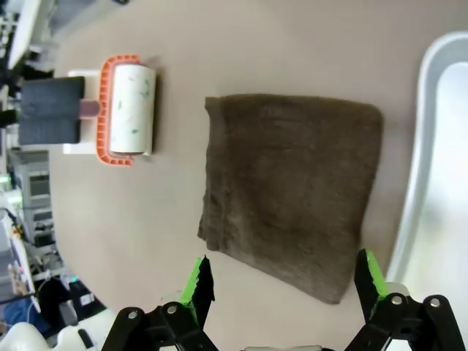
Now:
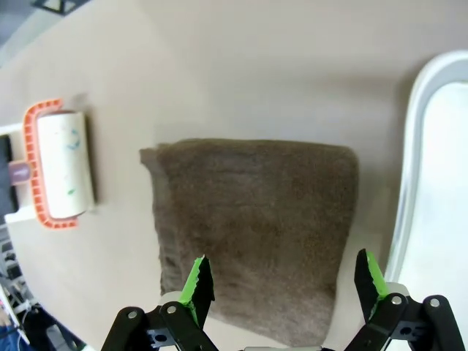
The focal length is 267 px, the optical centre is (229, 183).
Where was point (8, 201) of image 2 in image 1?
[71, 131]
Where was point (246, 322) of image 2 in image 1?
[273, 267]
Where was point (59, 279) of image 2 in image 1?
[94, 232]
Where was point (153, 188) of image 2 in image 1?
[211, 132]
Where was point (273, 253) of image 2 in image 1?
[308, 192]
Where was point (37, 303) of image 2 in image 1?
[57, 275]
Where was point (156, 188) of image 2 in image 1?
[213, 132]
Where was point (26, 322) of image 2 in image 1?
[42, 291]
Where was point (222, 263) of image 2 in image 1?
[261, 201]
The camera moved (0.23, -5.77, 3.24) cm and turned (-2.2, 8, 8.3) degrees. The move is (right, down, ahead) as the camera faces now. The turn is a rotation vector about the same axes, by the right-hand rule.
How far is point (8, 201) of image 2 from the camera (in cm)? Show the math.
Match in image 1: (71, 131)
Lens distortion: too large to triangulate
Depth ≈ 21.0 cm
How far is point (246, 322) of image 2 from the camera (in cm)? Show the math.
Match in image 1: (273, 267)
Lens distortion: too large to triangulate
Depth ≈ 21.4 cm
